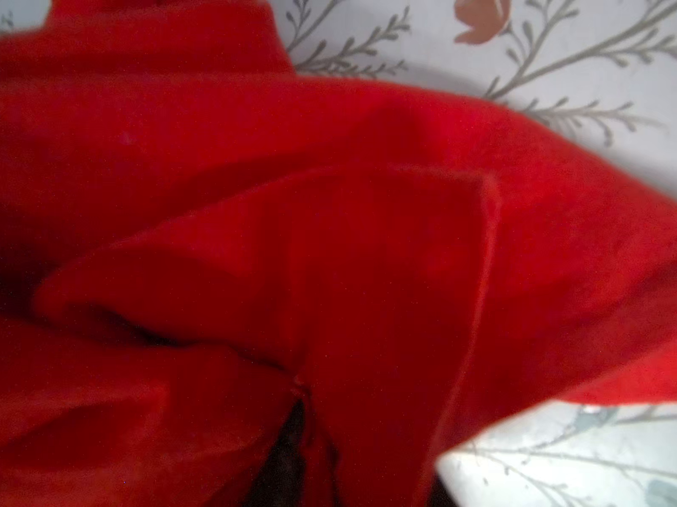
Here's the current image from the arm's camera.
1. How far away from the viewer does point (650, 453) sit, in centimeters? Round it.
8 centimeters
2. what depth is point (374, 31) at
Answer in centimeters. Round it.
9 centimeters
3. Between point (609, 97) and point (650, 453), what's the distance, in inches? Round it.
4 inches
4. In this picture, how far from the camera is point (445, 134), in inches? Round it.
3 inches
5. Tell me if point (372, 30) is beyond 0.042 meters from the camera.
yes
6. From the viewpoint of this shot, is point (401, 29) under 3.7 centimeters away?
no
